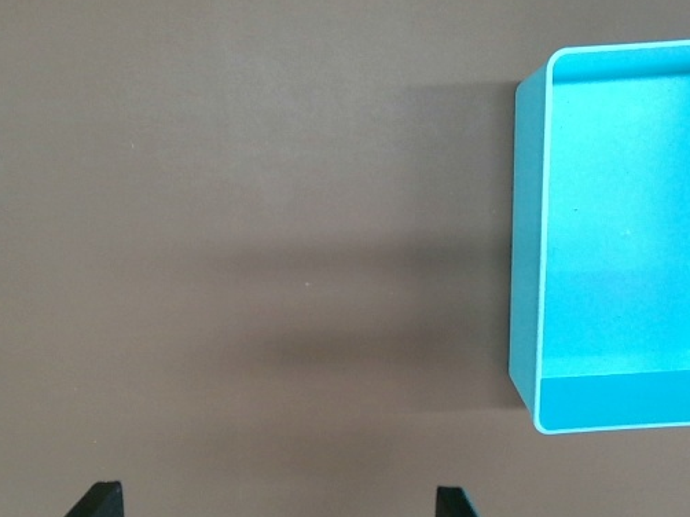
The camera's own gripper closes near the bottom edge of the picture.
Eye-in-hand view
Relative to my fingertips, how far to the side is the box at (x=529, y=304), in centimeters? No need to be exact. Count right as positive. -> 20
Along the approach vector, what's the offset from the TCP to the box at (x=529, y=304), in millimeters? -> 315
